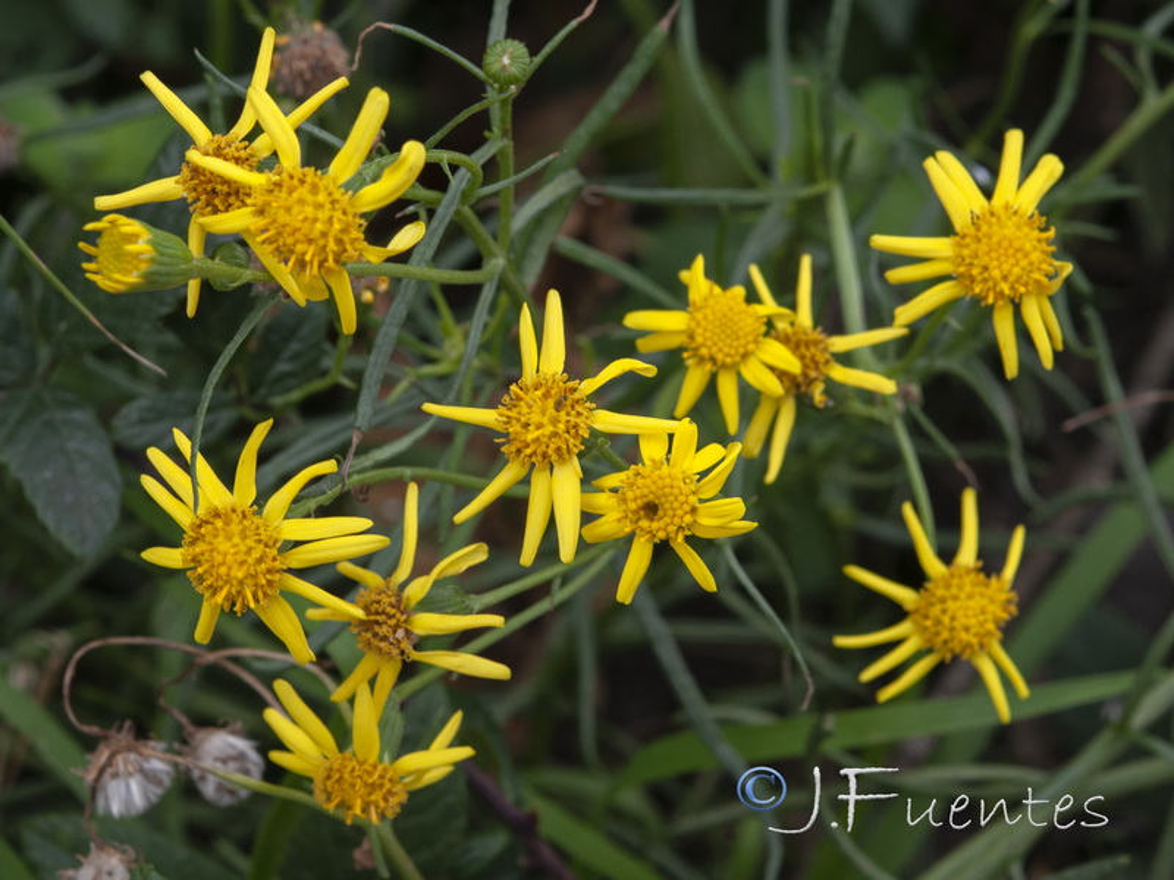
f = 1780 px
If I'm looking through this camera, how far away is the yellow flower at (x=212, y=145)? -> 14.8 cm
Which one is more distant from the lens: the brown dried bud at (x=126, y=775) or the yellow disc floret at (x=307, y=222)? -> the brown dried bud
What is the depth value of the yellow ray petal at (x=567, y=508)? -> 15.2 cm
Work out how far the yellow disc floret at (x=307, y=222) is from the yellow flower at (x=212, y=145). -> 1.4 cm
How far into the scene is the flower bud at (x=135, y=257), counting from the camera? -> 14.5 cm
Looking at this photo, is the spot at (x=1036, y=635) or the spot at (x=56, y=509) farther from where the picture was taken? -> the spot at (x=1036, y=635)
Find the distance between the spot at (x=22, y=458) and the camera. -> 18.1 cm
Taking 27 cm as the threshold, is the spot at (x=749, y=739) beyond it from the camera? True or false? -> false
